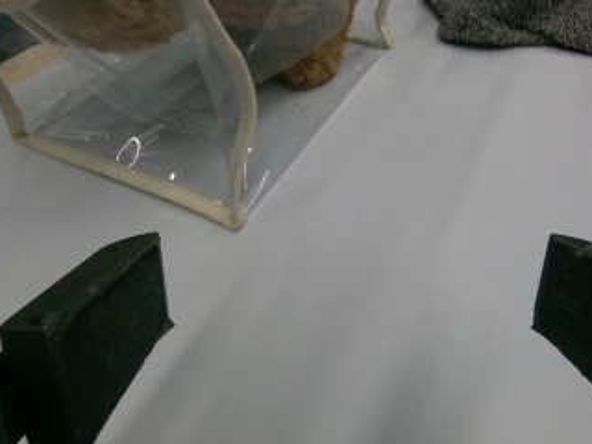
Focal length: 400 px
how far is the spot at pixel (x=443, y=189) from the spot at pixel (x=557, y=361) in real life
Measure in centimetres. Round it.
12 cm
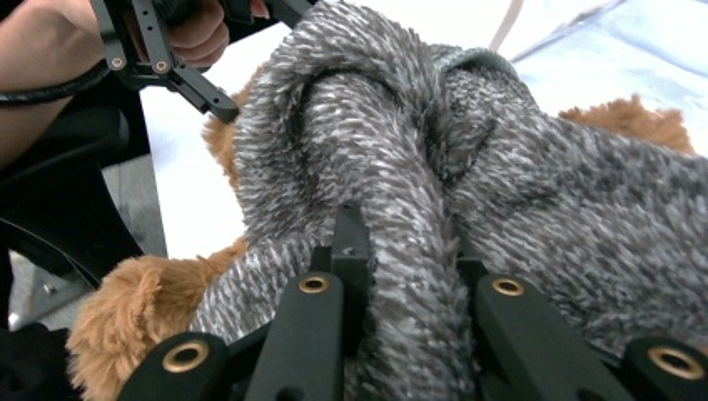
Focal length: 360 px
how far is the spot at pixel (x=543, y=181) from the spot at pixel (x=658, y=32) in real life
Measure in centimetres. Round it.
32 cm
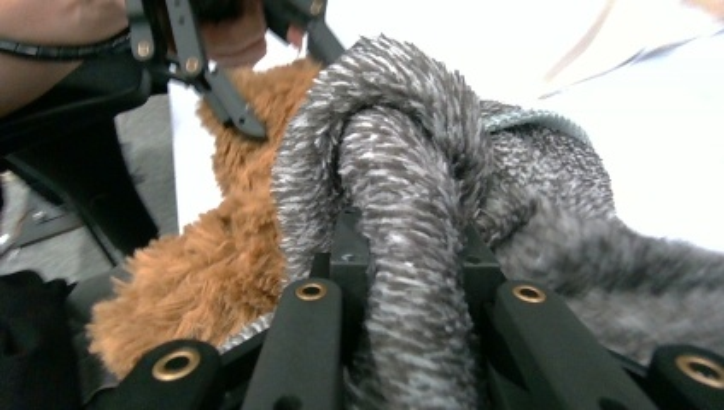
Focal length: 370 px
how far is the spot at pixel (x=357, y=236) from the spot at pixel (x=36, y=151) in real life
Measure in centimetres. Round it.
44 cm
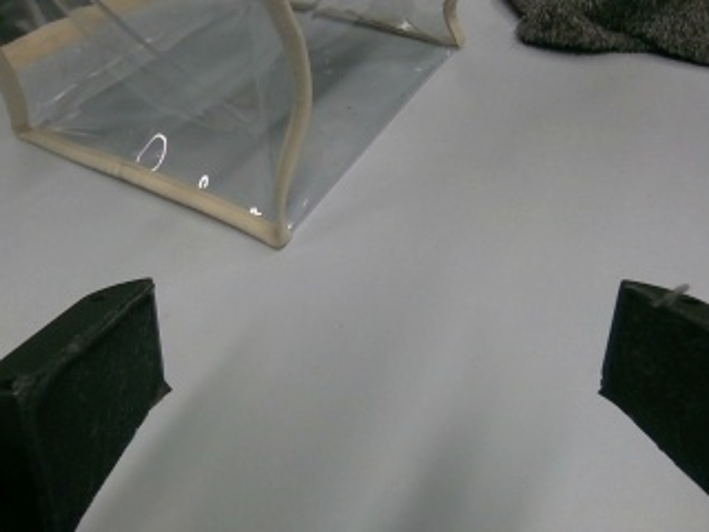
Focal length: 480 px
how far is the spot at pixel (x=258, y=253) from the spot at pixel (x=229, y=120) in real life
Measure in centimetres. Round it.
12 cm
